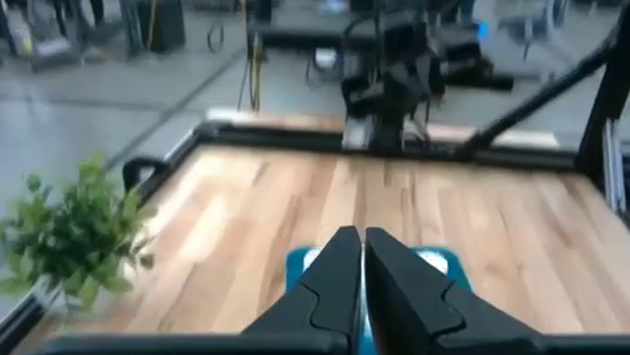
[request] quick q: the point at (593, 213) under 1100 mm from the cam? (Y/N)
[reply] Y
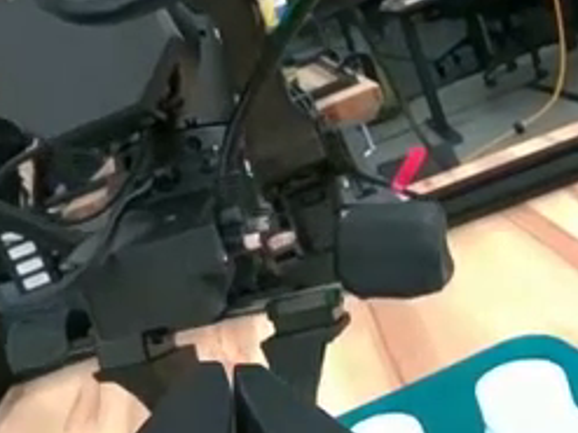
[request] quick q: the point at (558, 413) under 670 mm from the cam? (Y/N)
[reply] Y
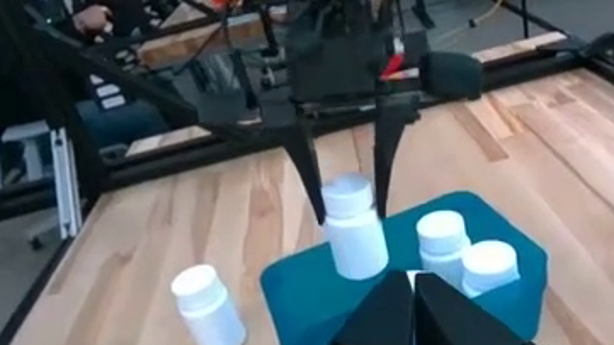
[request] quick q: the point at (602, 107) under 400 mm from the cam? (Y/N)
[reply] N
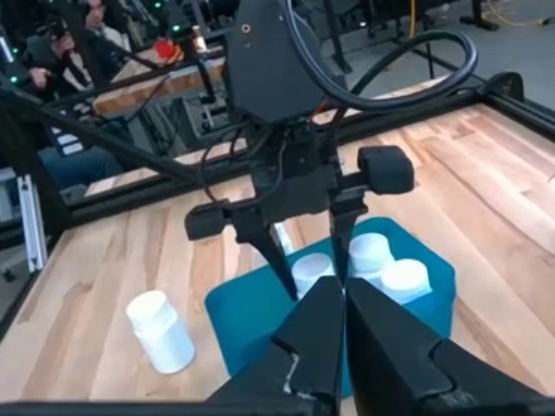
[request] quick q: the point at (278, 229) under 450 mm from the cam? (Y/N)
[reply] N
